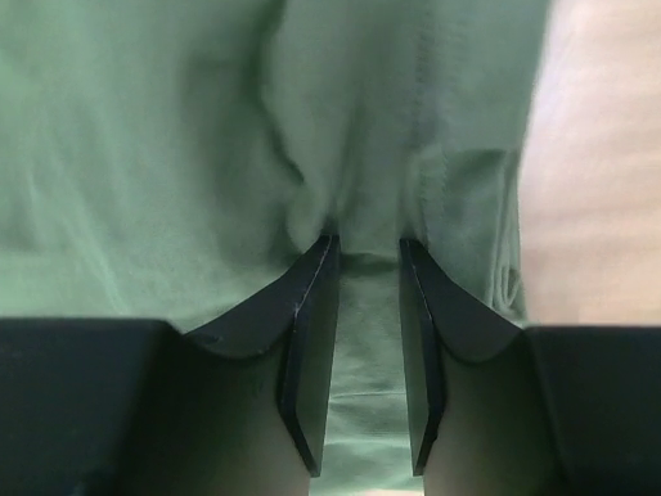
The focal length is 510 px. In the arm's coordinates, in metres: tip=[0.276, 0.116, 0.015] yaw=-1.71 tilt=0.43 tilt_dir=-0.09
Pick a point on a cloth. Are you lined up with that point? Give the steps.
Cloth: pixel (185, 103)
Where the gripper would land: (365, 246)
Offset right in the image ≈ -0.047 m
Offset up in the image ≈ 0.044 m
Image right, in the arm's axes = (cos(yaw), sin(yaw)) = (cos(-1.71), sin(-1.71)) = (-0.139, -0.990)
Image up, in the arm's axes = (-sin(yaw), cos(yaw)) = (0.990, -0.139)
Move = offset right * image right + offset up * image up = -0.047 * (-0.139, -0.990) + 0.044 * (0.990, -0.139) = (0.050, 0.040) m
Goal = tip + move = (0.276, 0.116) + (0.050, 0.040) = (0.326, 0.156) m
Distance to move = sqrt(0.050^2 + 0.040^2) = 0.064 m
Lined up (within 0.02 m)? 0.064 >= 0.02, so no
